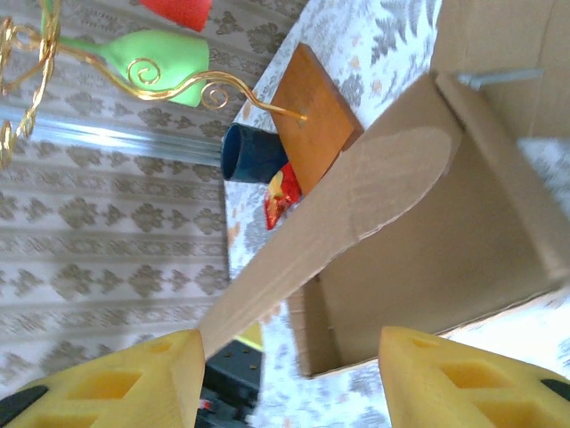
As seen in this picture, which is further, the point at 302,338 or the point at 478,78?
the point at 302,338

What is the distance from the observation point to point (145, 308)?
0.701 metres

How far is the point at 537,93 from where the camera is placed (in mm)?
239

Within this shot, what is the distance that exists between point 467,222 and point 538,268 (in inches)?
2.32

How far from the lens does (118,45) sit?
0.389m

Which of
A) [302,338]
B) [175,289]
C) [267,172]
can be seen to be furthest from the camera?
[175,289]

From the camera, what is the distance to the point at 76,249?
2.228 ft

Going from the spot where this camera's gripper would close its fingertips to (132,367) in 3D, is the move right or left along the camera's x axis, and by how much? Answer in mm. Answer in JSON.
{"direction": "left", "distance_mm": 33}

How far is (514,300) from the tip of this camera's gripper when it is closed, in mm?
211

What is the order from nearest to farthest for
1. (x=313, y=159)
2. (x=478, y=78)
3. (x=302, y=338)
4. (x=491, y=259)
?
(x=491, y=259), (x=478, y=78), (x=302, y=338), (x=313, y=159)

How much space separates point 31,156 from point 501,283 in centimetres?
83.0

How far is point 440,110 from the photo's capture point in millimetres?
245

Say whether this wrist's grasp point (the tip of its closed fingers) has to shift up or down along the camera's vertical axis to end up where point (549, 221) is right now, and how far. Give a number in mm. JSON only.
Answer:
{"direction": "up", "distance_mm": 31}

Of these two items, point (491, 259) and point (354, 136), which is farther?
point (354, 136)

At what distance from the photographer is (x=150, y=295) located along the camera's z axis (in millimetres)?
714

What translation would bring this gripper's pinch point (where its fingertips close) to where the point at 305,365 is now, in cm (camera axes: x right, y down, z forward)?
(1.9, 13.1, 28.9)

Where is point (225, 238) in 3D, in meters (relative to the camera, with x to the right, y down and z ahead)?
(-0.150, 0.060, 0.844)

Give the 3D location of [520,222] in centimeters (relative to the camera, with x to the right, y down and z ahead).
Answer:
(16.0, 0.6, 23.7)

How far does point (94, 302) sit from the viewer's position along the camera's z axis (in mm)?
661

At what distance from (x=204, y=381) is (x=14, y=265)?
520 mm

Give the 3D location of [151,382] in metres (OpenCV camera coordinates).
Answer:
(-0.026, 0.032, 0.065)

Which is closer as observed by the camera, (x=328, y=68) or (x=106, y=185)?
(x=328, y=68)

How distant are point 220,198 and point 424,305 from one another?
65.6 centimetres

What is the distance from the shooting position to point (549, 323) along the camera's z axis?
0.745ft

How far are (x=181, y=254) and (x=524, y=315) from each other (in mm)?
671

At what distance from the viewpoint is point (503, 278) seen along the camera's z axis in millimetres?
243

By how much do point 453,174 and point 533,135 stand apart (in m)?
0.060
